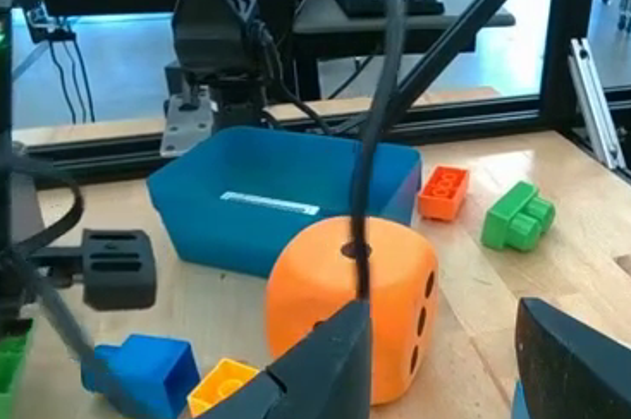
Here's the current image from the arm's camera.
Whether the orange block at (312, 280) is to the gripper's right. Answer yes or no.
No.
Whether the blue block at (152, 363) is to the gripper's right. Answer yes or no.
No.
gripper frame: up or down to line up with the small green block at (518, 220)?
down
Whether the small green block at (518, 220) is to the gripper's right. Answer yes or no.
Yes.
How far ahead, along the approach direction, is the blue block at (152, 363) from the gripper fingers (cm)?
15.8
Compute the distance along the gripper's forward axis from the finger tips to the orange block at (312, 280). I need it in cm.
15.9
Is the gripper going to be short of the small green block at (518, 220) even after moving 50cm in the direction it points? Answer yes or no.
No.
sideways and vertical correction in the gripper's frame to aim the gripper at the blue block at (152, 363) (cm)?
left by 13.8, then down by 12.0
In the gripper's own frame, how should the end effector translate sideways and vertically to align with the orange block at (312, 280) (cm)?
left by 4.9, then down by 7.0
